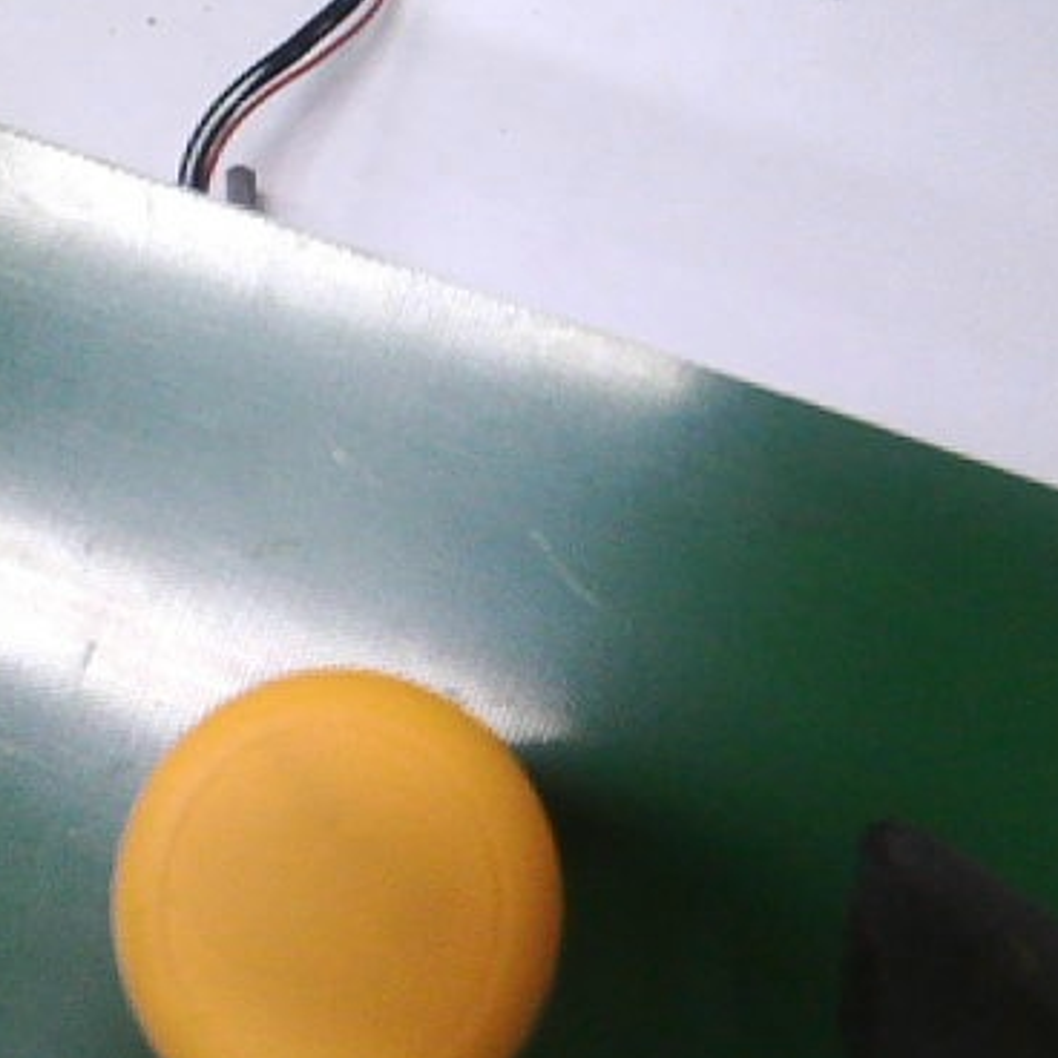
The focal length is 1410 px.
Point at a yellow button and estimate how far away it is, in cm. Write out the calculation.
Position in the image: (340, 875)
Edge pixels: (113, 911), (559, 911)
Size in pixels = 559 - 113 = 446 px
Real size ≈ 3.8 cm
Distance from the camera = focal length * real size / size in pixels = 1410 * 3.8 / 446 = 12.0 cm
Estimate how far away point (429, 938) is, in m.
0.117
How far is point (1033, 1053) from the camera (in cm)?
8.7
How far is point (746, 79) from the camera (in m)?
0.279
